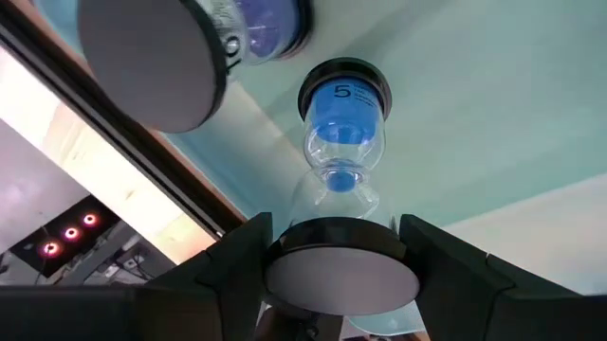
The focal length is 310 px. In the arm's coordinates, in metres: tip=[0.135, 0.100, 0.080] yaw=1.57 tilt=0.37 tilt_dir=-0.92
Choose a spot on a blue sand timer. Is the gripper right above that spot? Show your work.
Blue sand timer: at (342, 133)
Going straight down, the gripper lands at: (370, 123)
Offset right in the picture ≈ -0.005 m
Offset up in the picture ≈ 0.023 m, after correcting for the viewing angle (in raw pixels, the point is below the landing spot)
Picture right, in the arm's axes = (cos(yaw), sin(yaw)) = (cos(1.57), sin(1.57)) = (0.001, 1.000)
Picture up, in the arm's axes = (-sin(yaw), cos(yaw)) = (-1.000, 0.001)
Move = offset right × picture right + offset up × picture up = -0.005 × (0.001, 1.000) + 0.023 × (-1.000, 0.001) = (-0.023, -0.005) m
New position = tip + move = (0.135, 0.100) + (-0.023, -0.005) = (0.112, 0.095) m
Distance to move = √((-0.023)² + (-0.005)²) = 0.024 m
Lined up (within 0.02 m)? 0.024 ≥ 0.02, so no
